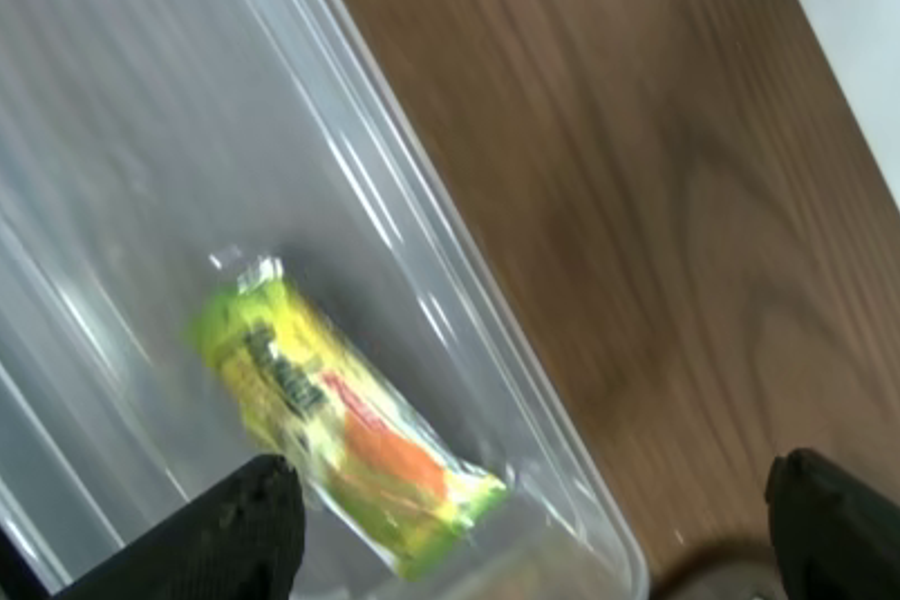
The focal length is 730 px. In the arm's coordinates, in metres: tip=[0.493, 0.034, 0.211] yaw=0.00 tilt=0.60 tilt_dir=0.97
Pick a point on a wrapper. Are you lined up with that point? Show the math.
Wrapper: at (327, 415)
Going straight down, the gripper lands at: (338, 333)
Error right in the image ≈ -0.004 m
Error up in the image ≈ -0.029 m
Image right, in the arm's axes = (cos(yaw), sin(yaw)) = (cos(0.00), sin(0.00)) = (1.000, 0.000)
Image up, in the arm's axes = (-sin(yaw), cos(yaw)) = (0.000, 1.000)
Move = error right * image right + error up * image up = -0.004 * (1.000, 0.000) + (-0.029) * (0.000, 1.000) = (-0.004, -0.029) m
Goal = tip + move = (0.493, 0.034) + (-0.004, -0.029) = (0.489, 0.005) m
Length of the move = sqrt((-0.004)^2 + (-0.029)^2) = 0.029 m
Lined up (within 0.02 m)? 0.029 >= 0.02, so no
